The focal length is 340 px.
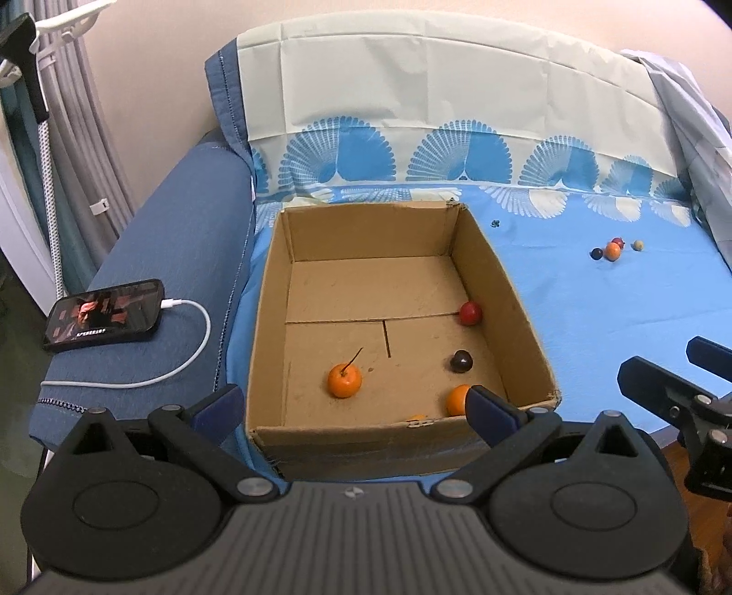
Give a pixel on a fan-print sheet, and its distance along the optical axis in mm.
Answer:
(595,311), 493 mm

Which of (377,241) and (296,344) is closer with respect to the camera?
(296,344)

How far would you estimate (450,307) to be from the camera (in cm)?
48.5

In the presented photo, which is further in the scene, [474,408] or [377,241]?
[377,241]

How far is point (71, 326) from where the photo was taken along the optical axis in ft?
0.906

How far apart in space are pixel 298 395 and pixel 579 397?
384 millimetres

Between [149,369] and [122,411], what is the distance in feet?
0.172

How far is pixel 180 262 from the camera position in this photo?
398 mm

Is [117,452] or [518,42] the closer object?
[117,452]

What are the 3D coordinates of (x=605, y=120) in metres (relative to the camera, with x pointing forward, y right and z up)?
(0.654, 0.696, 0.518)

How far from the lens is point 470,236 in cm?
47.8

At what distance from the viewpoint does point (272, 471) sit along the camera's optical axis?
342 mm

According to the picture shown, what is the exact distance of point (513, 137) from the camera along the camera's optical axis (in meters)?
0.702

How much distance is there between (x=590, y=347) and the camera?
44.5 cm

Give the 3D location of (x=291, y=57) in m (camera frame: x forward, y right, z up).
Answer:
(0.569, -0.139, 0.522)

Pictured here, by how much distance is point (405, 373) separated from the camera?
1.352 ft

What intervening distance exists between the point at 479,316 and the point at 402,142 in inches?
18.19

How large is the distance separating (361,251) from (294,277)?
116 millimetres
